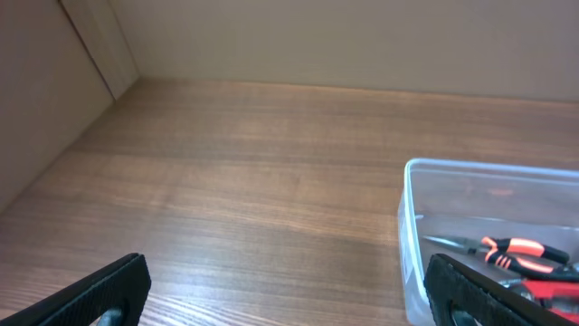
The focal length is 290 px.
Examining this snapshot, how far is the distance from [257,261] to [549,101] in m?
0.663

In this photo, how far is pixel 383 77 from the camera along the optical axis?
63.6 cm

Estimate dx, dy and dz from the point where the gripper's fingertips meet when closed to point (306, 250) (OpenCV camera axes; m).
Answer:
(0.023, 0.084, 0.307)

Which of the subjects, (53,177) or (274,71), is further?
(274,71)

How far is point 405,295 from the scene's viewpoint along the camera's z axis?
35.0 centimetres

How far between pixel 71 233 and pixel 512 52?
2.705 feet

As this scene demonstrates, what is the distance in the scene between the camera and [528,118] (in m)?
0.564

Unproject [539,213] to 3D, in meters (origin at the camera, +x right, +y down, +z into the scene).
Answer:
(0.341, 0.067, 0.397)

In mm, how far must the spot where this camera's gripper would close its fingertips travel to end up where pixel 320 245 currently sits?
323

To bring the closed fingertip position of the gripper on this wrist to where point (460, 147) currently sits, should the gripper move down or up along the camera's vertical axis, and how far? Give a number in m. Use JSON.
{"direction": "up", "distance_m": 0.064}

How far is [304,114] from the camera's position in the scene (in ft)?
1.994

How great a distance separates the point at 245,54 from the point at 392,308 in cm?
56.4

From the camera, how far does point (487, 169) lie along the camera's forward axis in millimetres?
363

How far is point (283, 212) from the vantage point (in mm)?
446

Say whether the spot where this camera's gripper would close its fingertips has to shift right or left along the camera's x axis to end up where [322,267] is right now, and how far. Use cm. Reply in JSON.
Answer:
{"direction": "right", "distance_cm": 4.3}

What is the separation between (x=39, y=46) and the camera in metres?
0.510

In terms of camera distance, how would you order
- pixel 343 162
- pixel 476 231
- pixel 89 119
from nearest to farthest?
pixel 476 231, pixel 343 162, pixel 89 119

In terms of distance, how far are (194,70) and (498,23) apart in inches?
25.06

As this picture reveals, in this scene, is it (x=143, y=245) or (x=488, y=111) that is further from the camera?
(x=488, y=111)

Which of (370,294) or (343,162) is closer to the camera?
(370,294)

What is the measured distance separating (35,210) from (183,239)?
10.48 inches

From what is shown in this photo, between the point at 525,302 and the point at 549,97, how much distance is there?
745 millimetres

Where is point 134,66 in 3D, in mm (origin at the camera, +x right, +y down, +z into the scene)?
(-392, -245, 732)

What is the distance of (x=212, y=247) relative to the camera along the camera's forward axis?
16.18 inches

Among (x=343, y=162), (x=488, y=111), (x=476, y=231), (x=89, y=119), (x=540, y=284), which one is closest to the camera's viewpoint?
(x=540, y=284)

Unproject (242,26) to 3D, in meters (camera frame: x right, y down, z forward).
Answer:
(-0.099, -0.287, 0.610)

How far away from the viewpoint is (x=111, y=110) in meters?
0.658
